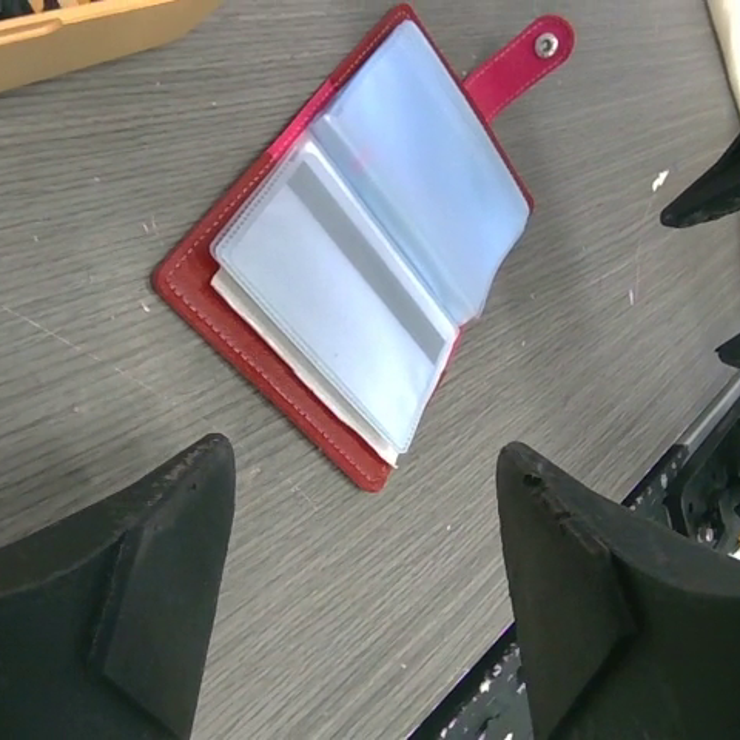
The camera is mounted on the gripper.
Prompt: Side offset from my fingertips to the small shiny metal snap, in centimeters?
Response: right by 7.5 centimeters

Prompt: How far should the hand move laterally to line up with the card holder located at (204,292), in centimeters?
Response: left by 4.6 centimeters

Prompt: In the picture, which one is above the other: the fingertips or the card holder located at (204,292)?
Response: the card holder located at (204,292)

